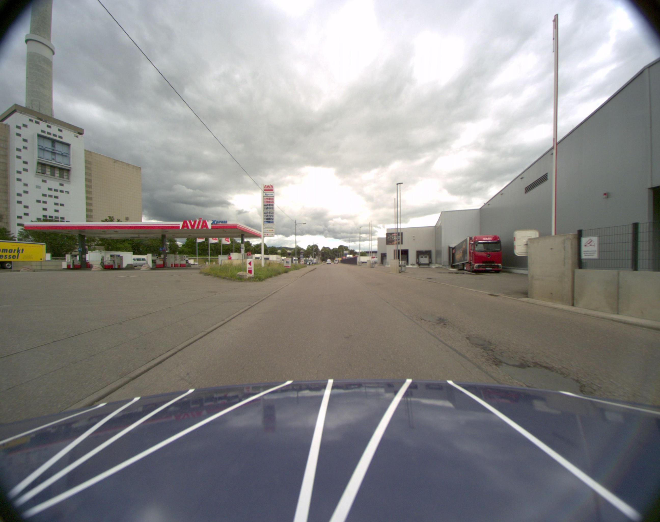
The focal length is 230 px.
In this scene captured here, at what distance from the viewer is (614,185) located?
11.7 m

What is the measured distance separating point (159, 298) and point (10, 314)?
3.76 meters

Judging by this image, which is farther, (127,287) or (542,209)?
(542,209)

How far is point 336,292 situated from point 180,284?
33.9ft

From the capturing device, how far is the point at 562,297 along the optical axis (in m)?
6.85

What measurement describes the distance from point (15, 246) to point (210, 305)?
4733 cm

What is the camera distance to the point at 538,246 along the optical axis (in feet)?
25.1

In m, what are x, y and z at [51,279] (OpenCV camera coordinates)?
(-20.24, 1.19, 16.78)

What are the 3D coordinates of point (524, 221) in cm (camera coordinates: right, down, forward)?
(1796, -393, 2152)

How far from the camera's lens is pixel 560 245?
6914mm

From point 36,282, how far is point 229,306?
17.9 meters

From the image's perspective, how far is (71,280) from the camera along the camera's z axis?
16.7m

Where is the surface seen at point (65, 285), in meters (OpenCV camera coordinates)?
(-16.32, 1.31, 14.21)

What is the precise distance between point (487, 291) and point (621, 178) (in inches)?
359

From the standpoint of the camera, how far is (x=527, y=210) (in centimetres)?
2111

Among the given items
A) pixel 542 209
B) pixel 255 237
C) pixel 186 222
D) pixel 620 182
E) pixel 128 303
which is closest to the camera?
pixel 128 303

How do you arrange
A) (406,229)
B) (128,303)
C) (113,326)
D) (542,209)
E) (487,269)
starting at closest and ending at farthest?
(113,326) < (128,303) < (542,209) < (487,269) < (406,229)

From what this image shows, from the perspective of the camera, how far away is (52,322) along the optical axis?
604 cm

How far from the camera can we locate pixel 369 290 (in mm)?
11281

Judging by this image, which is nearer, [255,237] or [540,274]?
[540,274]

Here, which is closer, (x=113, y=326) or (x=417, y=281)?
(x=113, y=326)

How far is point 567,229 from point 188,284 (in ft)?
82.0

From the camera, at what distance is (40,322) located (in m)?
6.17
